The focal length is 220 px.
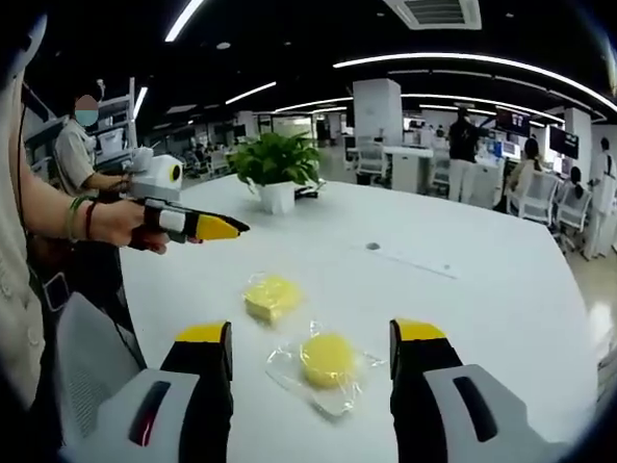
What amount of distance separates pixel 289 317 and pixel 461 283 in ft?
1.268

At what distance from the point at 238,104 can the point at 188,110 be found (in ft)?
4.822

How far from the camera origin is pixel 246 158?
0.789m

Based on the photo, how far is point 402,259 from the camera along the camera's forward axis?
0.523 meters

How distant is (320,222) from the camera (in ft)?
2.576

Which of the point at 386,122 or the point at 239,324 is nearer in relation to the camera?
the point at 239,324

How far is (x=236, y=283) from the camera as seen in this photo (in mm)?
493

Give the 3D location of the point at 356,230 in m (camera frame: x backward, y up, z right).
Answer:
(-0.701, 0.003, 0.155)

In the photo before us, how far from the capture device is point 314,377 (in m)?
0.253

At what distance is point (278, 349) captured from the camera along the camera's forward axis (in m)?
0.324

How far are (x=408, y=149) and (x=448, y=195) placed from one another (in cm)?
96.5

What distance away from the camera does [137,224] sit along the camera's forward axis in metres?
0.228

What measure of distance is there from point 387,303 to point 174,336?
426 mm

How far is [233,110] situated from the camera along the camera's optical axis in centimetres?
531.3

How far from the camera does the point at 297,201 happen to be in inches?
40.39

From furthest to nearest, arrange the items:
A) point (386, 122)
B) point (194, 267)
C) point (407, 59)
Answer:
1. point (386, 122)
2. point (407, 59)
3. point (194, 267)

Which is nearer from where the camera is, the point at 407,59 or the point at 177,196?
the point at 177,196

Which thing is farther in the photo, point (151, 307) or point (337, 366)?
point (151, 307)

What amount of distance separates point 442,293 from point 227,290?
0.476 metres

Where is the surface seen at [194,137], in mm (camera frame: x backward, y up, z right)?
(-5155, 2608, -3212)

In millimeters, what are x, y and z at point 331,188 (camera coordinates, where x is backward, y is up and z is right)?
(-1189, 235, 126)

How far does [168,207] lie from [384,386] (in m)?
0.378

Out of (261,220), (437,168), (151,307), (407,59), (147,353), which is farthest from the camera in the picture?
(407,59)
